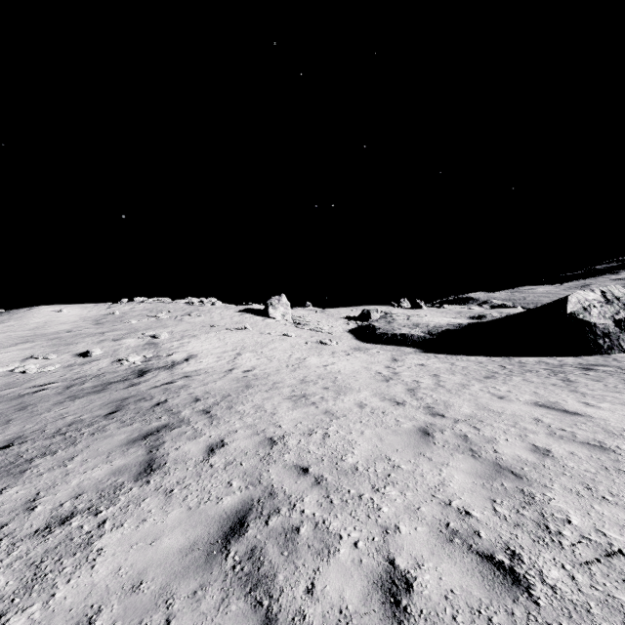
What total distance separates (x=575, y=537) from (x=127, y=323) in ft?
116

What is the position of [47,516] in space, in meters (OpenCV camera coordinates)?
(-3.58, 2.75, 4.21)

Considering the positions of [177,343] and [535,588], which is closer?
[535,588]

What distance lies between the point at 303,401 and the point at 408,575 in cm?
622

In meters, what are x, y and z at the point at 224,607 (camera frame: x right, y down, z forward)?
(-0.78, 2.60, 2.75)

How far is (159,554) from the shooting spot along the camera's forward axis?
343cm

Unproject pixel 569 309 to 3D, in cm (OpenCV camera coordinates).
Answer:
(1970, -26, 2392)

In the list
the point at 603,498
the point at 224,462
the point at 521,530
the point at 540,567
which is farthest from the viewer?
the point at 224,462

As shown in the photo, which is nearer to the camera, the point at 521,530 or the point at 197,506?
the point at 521,530

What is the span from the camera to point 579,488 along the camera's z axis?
13.9ft

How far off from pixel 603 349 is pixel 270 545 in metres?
29.5

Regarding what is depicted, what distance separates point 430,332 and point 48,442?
28174mm

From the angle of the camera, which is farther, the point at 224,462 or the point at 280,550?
the point at 224,462

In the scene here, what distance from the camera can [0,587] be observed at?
3119 mm

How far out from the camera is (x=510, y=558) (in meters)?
3.07

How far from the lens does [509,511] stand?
381 centimetres

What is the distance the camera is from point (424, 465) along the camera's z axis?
503 cm

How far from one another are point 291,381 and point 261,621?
30.9ft

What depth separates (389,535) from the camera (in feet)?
11.3

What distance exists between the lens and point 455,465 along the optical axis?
16.4 ft

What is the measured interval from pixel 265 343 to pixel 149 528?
2116 centimetres

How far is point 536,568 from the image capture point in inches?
115

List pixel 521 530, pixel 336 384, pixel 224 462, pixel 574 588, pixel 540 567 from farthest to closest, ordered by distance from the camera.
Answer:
pixel 336 384, pixel 224 462, pixel 521 530, pixel 540 567, pixel 574 588
